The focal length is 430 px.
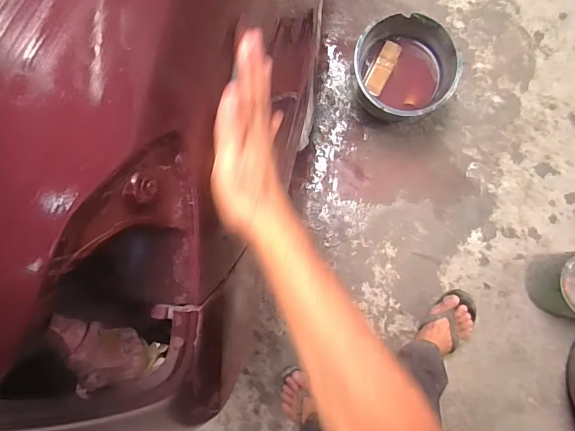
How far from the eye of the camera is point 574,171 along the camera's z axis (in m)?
1.158

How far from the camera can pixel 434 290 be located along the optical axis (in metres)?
1.228

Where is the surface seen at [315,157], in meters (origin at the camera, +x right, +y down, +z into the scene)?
(0.080, -0.173, 1.246)

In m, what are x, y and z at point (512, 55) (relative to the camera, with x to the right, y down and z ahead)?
(0.616, -0.442, 1.154)

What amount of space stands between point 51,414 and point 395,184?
3.166 ft

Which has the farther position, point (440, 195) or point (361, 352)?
point (440, 195)

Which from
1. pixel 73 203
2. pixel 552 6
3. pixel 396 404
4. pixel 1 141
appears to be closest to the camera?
pixel 1 141

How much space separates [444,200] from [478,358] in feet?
1.419

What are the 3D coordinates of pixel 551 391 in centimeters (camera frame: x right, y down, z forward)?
(66.8, 44.1, 116.1)

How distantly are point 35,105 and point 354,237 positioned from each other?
1070 mm

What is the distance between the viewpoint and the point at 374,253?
1.257 m

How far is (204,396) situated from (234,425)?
2.722ft

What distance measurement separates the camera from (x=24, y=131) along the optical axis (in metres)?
0.246

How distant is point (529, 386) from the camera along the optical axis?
1181 millimetres

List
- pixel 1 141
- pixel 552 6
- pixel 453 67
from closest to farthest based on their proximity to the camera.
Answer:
pixel 1 141 → pixel 453 67 → pixel 552 6

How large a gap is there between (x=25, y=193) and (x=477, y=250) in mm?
1172

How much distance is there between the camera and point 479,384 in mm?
1226

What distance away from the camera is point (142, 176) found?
33.1 centimetres

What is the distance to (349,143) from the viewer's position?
1232 mm

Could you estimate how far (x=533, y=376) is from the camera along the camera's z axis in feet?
3.873

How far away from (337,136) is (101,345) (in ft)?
3.011

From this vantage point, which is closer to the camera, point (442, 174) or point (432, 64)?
point (432, 64)
